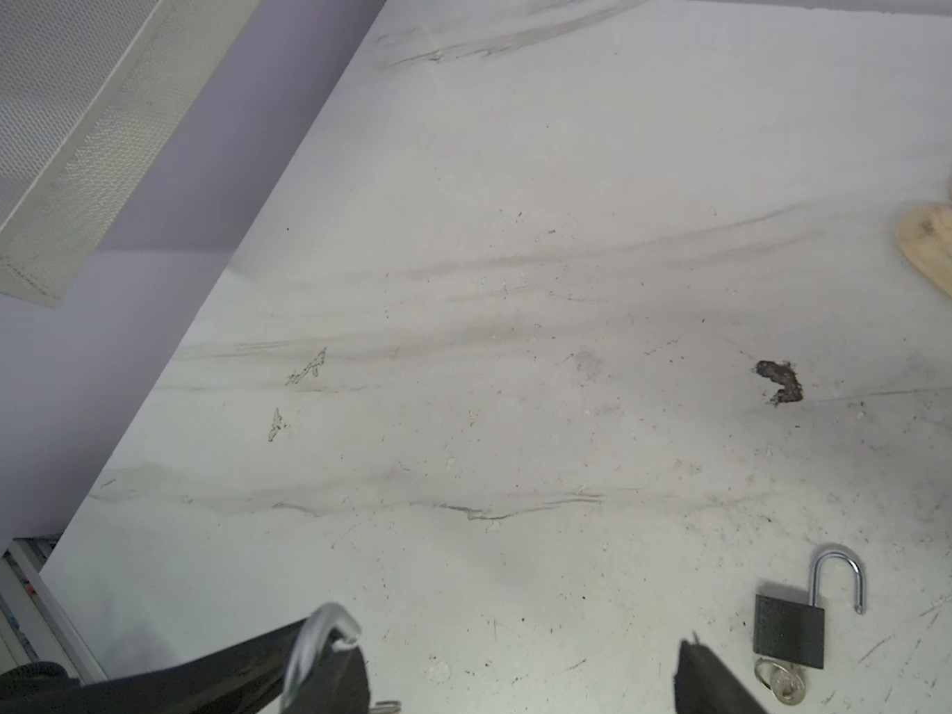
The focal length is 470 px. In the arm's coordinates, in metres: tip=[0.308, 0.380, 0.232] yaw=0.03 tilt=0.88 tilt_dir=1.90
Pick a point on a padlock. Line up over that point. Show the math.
Padlock: pixel (789, 623)
Spot straight below the gripper: (628, 618)
Error right in the image ≈ 0.084 m
Error up in the image ≈ -0.001 m
Image right, in the arm's axes = (cos(yaw), sin(yaw)) = (cos(0.03), sin(0.03)) = (1.000, 0.030)
Image up, in the arm's axes = (-sin(yaw), cos(yaw)) = (-0.030, 1.000)
Move = error right × image right + error up × image up = 0.084 × (1.000, 0.030) + (-0.001) × (-0.030, 1.000) = (0.084, 0.002) m
New position = tip + move = (0.308, 0.380) + (0.084, 0.002) = (0.392, 0.382) m
Distance to move = √(0.084² + 0.002²) = 0.084 m
Already lined up (within 0.02 m)? 0.084 ≥ 0.02, so no
